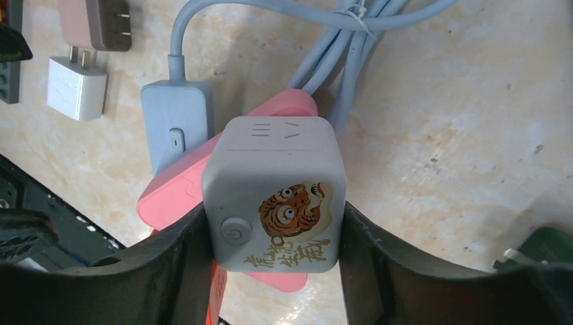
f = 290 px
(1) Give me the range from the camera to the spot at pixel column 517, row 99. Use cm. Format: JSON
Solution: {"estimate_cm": 17.7}
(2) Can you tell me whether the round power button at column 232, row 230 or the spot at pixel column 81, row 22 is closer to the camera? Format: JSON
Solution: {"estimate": "round power button at column 232, row 230"}
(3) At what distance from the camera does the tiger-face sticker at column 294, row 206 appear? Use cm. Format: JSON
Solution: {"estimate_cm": 10.5}
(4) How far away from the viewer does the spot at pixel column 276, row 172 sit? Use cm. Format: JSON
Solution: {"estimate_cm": 10.0}
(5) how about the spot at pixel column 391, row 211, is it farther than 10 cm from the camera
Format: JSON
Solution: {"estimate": true}
